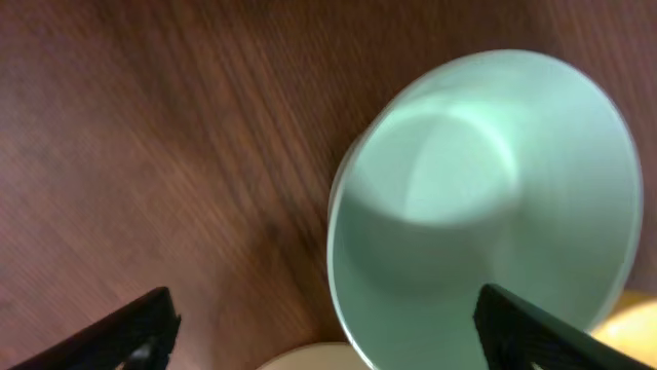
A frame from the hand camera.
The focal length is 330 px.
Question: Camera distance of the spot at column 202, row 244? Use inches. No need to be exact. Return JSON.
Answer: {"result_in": 5}

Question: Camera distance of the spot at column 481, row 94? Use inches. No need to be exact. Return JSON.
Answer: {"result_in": 5}

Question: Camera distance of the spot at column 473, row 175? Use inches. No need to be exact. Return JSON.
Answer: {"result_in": 6}

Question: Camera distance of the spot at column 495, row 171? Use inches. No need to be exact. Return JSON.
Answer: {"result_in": 6}

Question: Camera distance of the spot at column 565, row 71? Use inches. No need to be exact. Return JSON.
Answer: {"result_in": 4}

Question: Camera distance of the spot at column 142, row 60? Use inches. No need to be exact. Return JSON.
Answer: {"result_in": 5}

